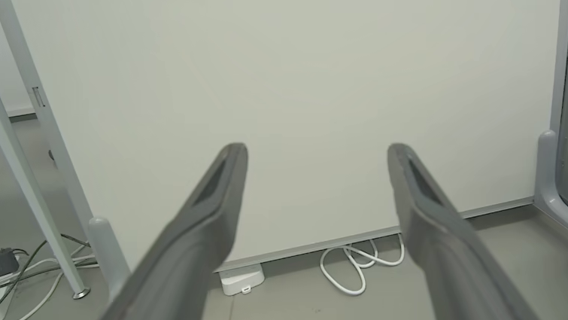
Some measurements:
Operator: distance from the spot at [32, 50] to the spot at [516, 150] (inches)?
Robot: Just about 37.2 in.
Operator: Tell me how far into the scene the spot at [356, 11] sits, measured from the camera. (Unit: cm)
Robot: Depth: 62.0 cm.
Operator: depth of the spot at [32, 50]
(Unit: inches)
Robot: It's about 25.1 in away.
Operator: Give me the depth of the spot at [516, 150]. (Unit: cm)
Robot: Looks like 75.0 cm.
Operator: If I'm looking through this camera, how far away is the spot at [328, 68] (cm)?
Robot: I'd estimate 66.3 cm.
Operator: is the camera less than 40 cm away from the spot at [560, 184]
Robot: no
